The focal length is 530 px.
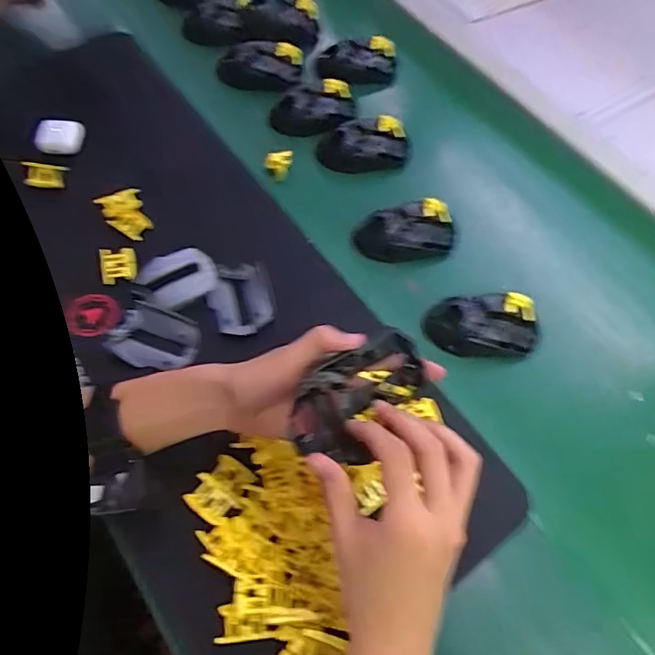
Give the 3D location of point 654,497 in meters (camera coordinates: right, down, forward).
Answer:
(0.381, 0.198, 0.612)

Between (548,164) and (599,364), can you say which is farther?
(548,164)

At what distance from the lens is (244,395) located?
1.310ft

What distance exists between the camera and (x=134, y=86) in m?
0.660

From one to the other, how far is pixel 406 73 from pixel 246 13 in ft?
0.787

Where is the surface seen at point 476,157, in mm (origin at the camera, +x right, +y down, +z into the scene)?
(201, -229, 707)

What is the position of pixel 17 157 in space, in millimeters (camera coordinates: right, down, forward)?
(-347, -190, 587)

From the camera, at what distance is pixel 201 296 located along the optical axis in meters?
0.533

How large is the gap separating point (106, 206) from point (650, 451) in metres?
0.683

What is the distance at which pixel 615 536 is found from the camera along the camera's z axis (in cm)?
62.4

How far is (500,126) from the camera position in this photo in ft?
2.295

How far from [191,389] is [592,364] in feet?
1.528

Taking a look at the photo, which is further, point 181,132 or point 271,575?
point 181,132

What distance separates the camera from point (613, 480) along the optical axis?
2.067 ft

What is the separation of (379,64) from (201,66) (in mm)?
251

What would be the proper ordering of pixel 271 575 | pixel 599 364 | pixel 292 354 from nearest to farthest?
pixel 292 354, pixel 271 575, pixel 599 364

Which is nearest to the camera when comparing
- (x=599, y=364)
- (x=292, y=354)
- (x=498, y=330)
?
(x=292, y=354)

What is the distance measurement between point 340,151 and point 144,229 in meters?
0.252

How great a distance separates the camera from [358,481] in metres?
0.448

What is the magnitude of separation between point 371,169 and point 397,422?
15.87 inches

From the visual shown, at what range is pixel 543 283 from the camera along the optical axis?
0.646m

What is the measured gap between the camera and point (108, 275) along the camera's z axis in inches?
21.48
